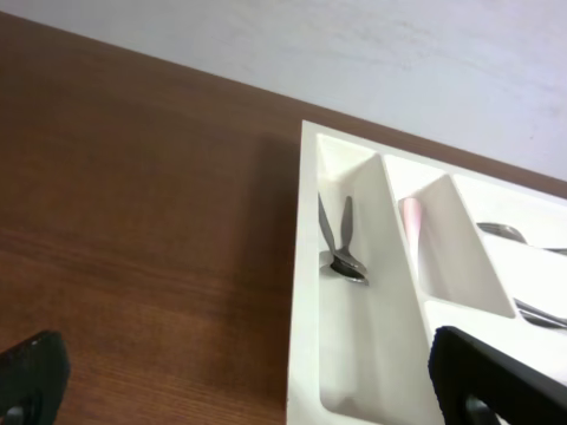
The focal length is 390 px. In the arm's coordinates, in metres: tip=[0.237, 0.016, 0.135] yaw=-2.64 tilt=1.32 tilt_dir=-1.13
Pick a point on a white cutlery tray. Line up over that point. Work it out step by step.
White cutlery tray: pixel (362, 335)
Spot straight below the gripper: below the image
Offset right in the image ≈ 0.126 m
Offset up in the image ≈ 0.112 m
Image right, in the arm's axes = (cos(yaw), sin(yaw)) = (cos(-2.64), sin(-2.64)) = (-0.877, -0.481)
Image up, in the arm's axes = (-sin(yaw), cos(yaw)) = (0.481, -0.877)
Move = offset right · image right + offset up · image up = 0.126 · (-0.877, -0.481) + 0.112 · (0.481, -0.877) = (-0.057, -0.159) m
Goal = tip + move = (0.237, 0.016) + (-0.057, -0.159) = (0.180, -0.143) m
Distance to move = √((-0.057)² + (-0.159)²) = 0.169 m
Lined up before moving (within 0.02 m)? 0.169 ≥ 0.02, so no
